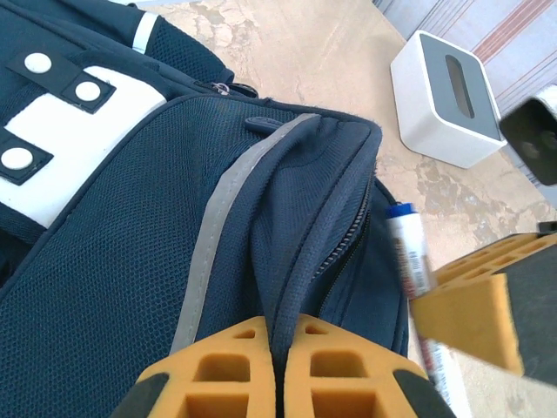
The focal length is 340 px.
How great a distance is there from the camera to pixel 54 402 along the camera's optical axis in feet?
0.414

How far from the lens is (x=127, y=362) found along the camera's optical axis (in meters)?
0.128

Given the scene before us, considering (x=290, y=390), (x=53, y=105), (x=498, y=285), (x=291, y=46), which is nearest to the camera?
(x=290, y=390)

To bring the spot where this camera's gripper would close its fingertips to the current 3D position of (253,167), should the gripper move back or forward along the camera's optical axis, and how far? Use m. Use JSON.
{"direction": "forward", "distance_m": 0.026}

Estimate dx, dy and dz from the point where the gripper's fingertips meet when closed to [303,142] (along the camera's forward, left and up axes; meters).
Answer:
(0.032, -0.010, 0.058)

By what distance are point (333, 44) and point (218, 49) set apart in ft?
0.609

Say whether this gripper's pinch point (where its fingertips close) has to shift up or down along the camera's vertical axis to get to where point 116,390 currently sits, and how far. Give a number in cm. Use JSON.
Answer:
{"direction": "down", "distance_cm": 3.4}

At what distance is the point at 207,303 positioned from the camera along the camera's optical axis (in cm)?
11.0

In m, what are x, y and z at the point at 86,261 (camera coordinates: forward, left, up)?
(0.149, 0.084, -0.024)

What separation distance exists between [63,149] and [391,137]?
0.380 metres

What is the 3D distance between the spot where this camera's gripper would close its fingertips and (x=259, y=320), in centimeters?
1.0

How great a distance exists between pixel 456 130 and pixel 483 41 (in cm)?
25.4

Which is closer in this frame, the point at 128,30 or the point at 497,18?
the point at 128,30

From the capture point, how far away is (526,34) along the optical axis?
0.505m

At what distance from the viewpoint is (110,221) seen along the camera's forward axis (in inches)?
6.32

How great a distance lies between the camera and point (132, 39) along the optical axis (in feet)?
0.893

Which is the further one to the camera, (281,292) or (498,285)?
(498,285)

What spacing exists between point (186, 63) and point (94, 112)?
0.104 meters

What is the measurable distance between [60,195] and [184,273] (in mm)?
100

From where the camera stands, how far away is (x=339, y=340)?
7.5cm

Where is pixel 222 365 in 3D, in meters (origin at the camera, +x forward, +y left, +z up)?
(0.073, 0.011, -0.034)

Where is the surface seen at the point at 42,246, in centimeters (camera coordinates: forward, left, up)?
(16.0, 11.1, -1.9)

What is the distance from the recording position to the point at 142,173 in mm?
175

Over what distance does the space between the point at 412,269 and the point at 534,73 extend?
55.1 centimetres

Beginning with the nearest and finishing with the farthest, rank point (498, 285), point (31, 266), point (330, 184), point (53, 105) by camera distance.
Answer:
1. point (330, 184)
2. point (498, 285)
3. point (31, 266)
4. point (53, 105)

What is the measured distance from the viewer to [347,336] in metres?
0.077
